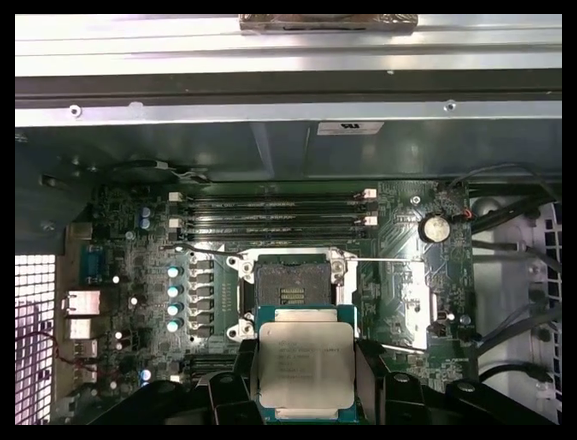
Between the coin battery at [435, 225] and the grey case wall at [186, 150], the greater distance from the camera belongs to the coin battery.
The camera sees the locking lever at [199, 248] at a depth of 268 millimeters.
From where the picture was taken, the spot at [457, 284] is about 265 millimeters away.
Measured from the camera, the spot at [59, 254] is 235 millimeters away.
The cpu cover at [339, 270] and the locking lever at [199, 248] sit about 111 millimeters from each other.
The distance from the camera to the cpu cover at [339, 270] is 259 millimeters.
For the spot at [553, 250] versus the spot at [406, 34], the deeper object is the spot at [406, 34].
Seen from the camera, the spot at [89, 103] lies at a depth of 124 millimeters.
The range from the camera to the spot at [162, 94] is 123 millimeters.
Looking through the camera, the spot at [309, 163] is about 227 millimeters away.
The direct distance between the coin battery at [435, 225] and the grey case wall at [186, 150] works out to 191 millimeters.
